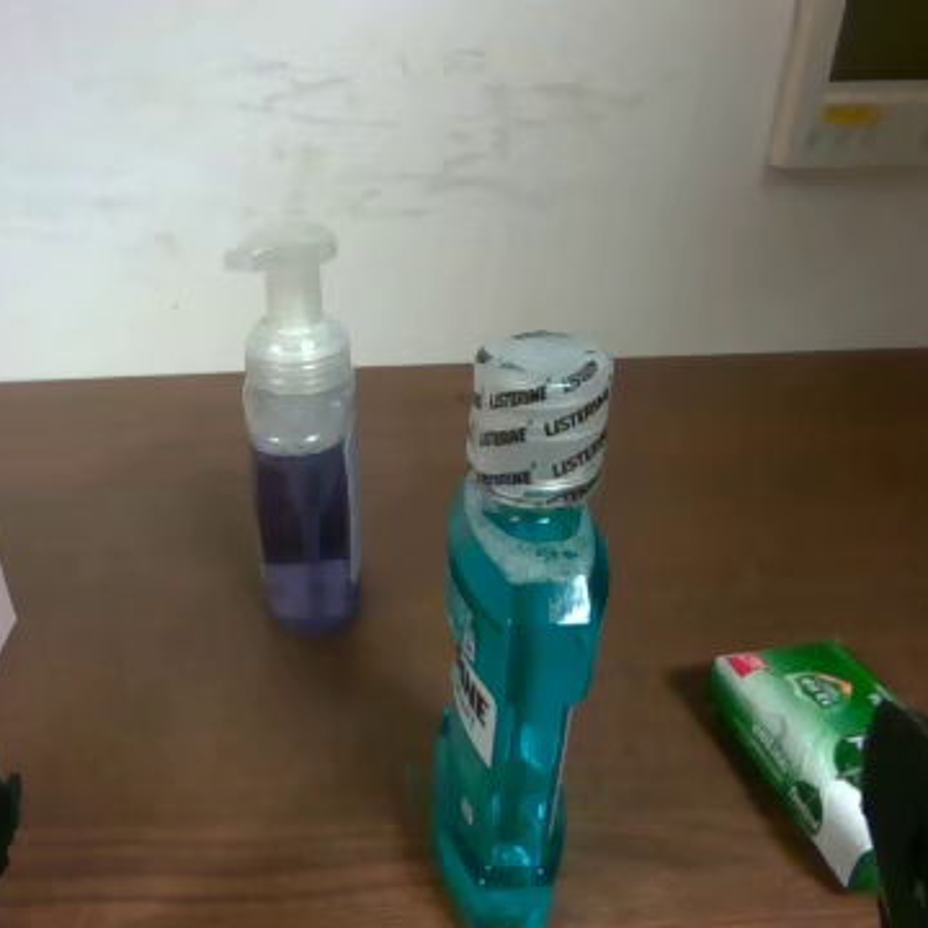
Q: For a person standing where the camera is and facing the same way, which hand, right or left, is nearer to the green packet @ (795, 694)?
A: Right
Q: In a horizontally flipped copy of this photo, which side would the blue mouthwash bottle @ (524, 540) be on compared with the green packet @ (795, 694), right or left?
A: Right
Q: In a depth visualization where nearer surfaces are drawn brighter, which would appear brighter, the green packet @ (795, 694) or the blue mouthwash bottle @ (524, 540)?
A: The blue mouthwash bottle
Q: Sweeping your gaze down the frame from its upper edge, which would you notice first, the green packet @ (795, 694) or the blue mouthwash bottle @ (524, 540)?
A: The blue mouthwash bottle
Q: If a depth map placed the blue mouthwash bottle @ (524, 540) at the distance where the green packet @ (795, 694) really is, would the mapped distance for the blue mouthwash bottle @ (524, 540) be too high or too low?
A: Too high
